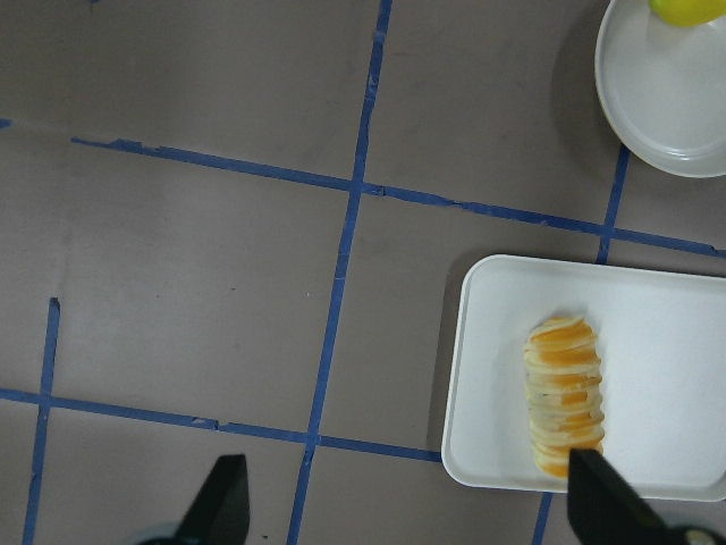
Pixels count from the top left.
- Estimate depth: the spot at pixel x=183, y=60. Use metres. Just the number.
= 0.450
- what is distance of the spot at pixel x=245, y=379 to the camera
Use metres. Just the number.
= 0.483
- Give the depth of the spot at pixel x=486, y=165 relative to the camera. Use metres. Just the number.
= 0.475
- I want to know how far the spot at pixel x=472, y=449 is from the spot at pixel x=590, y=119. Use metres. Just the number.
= 0.323
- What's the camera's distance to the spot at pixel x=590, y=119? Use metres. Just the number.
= 0.476
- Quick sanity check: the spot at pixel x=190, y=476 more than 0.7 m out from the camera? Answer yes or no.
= No.
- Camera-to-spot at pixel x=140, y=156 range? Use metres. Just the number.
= 0.456
